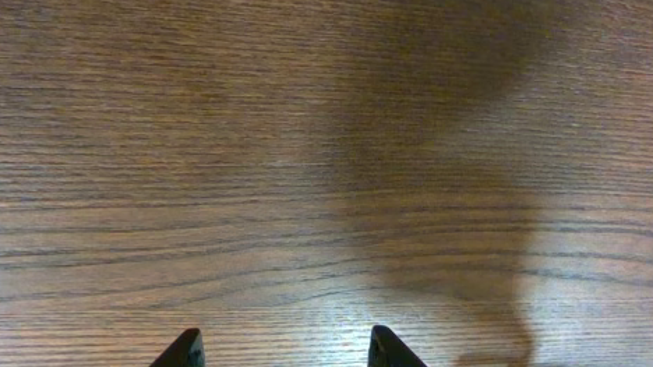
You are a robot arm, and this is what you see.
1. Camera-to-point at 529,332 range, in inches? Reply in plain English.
The point at 529,332 appears at a camera distance of 7in.
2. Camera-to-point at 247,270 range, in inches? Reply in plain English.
The point at 247,270 appears at a camera distance of 6in.
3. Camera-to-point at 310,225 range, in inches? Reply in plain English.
The point at 310,225 appears at a camera distance of 6in.
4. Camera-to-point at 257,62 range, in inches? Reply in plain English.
The point at 257,62 appears at a camera distance of 5in.
